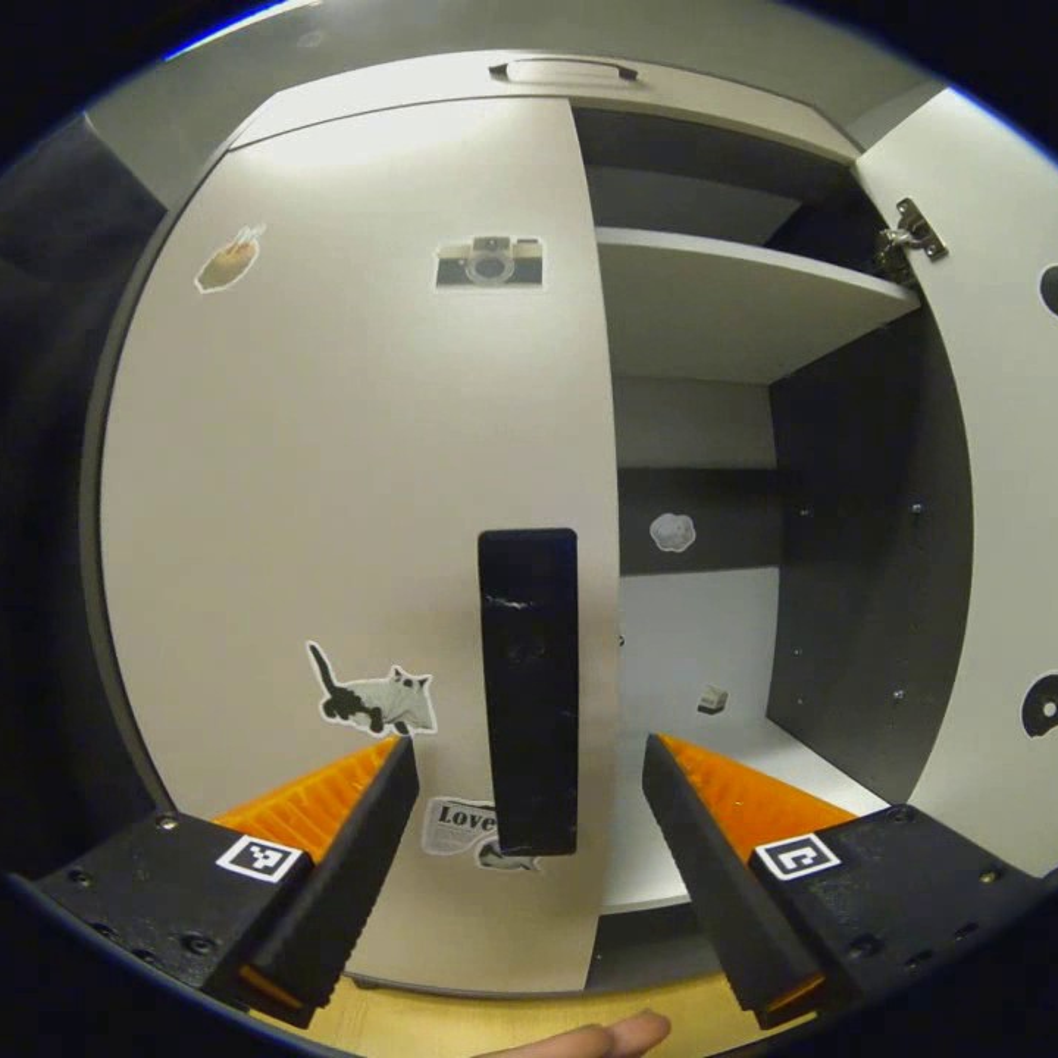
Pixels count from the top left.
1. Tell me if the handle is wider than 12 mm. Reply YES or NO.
YES
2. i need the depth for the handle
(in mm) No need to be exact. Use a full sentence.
The handle has a depth from the camera of 131 mm.
